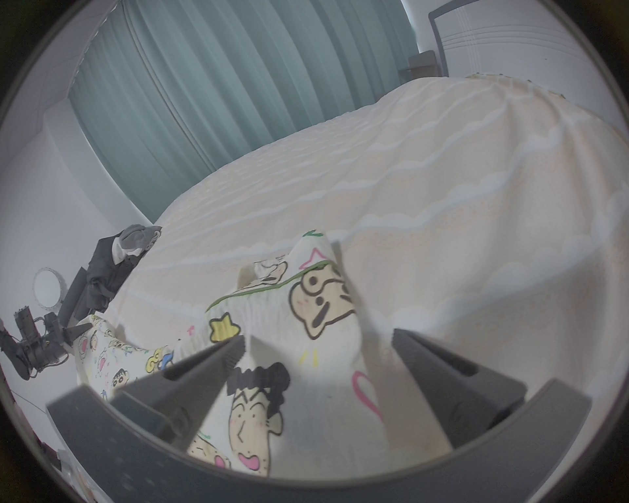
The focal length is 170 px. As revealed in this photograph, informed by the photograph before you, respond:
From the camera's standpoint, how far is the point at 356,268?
111 millimetres

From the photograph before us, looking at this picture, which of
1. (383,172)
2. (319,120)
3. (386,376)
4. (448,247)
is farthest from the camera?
(319,120)

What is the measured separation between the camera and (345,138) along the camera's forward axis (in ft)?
1.109

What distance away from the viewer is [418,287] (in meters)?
0.086

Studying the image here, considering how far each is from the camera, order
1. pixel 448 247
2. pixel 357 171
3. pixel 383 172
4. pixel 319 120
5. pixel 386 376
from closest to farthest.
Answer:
pixel 386 376 < pixel 448 247 < pixel 383 172 < pixel 357 171 < pixel 319 120

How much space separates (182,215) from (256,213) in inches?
19.27

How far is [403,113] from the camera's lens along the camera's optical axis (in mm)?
227

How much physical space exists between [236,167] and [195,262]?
0.628 metres

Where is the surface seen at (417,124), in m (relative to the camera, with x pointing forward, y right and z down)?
(0.187, 0.152, -0.185)

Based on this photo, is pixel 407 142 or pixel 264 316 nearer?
pixel 264 316

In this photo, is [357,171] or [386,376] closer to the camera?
[386,376]

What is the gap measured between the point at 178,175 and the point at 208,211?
1554 millimetres

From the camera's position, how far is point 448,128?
14.1 centimetres

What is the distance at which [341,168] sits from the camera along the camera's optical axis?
22.9 cm

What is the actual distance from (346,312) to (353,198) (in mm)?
121

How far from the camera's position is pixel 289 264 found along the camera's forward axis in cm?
10.9

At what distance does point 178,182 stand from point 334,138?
1.787m

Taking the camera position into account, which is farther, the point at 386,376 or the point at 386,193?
the point at 386,193

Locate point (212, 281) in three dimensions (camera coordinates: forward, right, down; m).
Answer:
(0.176, -0.117, 0.035)

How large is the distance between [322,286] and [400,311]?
1.78 inches

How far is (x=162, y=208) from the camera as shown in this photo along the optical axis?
5.366 feet

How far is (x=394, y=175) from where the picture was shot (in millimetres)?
156

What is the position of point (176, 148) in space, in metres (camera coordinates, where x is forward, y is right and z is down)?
(1.089, -1.217, -0.912)
